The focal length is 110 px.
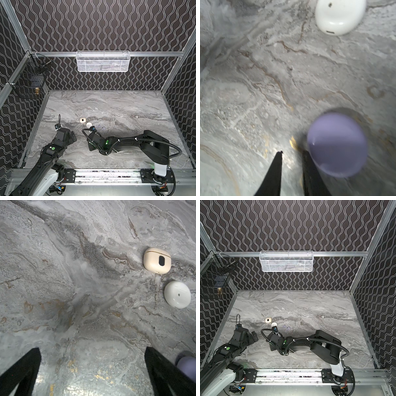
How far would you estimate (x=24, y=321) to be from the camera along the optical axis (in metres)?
0.155

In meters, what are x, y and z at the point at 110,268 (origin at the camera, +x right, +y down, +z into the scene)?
(0.023, -0.053, 0.204)

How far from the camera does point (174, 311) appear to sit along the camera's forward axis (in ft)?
0.726

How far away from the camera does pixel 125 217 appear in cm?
23.4

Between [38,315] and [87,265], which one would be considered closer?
[38,315]

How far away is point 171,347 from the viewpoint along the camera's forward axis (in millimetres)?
206

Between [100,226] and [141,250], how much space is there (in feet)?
0.315

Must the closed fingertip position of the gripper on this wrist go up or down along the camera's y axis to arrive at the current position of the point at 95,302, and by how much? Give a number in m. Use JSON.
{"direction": "up", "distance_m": 0.040}

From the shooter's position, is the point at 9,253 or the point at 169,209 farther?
the point at 169,209

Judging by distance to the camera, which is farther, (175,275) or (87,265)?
(175,275)

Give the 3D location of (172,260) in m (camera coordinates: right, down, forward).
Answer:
(0.164, -0.077, 0.244)

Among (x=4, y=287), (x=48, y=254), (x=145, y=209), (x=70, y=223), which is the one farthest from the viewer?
(x=145, y=209)

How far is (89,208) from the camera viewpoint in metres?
0.216

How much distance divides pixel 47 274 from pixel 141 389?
224 millimetres

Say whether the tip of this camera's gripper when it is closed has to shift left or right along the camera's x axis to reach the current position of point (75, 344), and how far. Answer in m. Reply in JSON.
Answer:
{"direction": "left", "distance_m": 0.029}

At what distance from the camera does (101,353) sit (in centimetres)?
17.4

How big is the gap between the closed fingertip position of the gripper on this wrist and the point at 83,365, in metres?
0.084

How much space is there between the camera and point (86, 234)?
204 mm

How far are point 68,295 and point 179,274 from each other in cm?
23.7

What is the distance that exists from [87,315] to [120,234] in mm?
168

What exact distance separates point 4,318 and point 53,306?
67mm

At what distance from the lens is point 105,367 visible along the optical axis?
6.77 inches

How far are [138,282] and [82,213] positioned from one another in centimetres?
16.9

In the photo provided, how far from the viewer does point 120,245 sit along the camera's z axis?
0.218m

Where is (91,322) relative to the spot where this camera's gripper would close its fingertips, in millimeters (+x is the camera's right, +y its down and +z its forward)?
(-7, -10, 81)

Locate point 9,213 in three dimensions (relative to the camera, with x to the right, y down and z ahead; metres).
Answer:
(-0.154, -0.137, 0.175)

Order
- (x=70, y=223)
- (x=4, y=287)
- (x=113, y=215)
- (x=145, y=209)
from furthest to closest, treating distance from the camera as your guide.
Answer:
1. (x=145, y=209)
2. (x=113, y=215)
3. (x=70, y=223)
4. (x=4, y=287)
